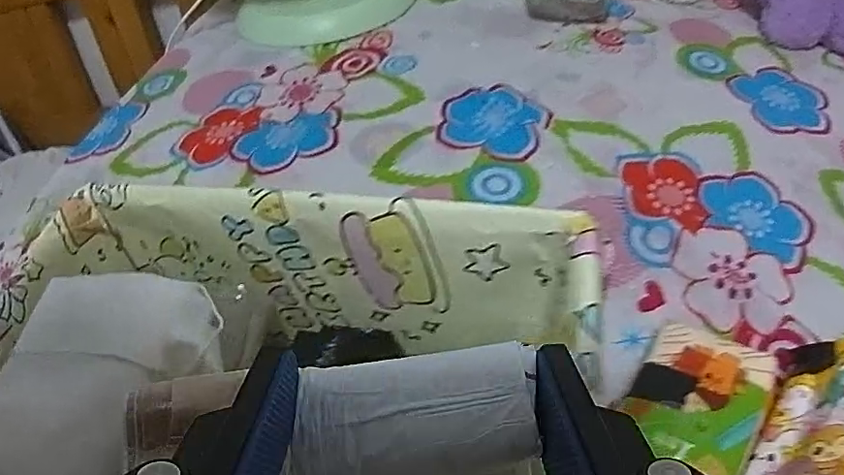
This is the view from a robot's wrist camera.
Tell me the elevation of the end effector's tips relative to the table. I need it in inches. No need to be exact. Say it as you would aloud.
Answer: four inches
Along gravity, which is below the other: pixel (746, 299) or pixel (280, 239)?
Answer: pixel (746, 299)
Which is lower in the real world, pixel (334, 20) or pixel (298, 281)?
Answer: pixel (334, 20)
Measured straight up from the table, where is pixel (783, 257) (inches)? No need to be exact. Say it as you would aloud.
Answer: zero inches
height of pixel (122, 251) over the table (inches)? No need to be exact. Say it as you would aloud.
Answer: three inches
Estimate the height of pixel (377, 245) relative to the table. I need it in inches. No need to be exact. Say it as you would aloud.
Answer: three inches
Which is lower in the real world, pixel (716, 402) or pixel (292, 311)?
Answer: pixel (716, 402)
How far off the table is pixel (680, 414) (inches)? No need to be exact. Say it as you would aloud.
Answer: one inch
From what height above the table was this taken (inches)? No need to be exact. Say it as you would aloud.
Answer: nine inches
